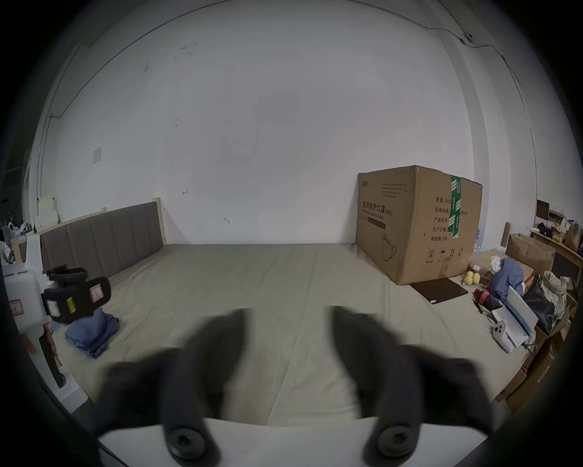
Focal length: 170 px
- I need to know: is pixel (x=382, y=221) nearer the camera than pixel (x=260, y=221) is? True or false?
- true
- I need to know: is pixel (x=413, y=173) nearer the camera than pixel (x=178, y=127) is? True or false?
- true
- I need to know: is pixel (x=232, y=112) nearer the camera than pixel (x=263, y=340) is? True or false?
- false
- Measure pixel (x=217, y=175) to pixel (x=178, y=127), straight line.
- 54.6 cm
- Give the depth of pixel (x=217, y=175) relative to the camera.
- 108.0 cm
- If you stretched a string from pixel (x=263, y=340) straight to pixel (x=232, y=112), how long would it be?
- 129.4 cm
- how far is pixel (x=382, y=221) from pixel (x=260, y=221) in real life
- 76.2 cm
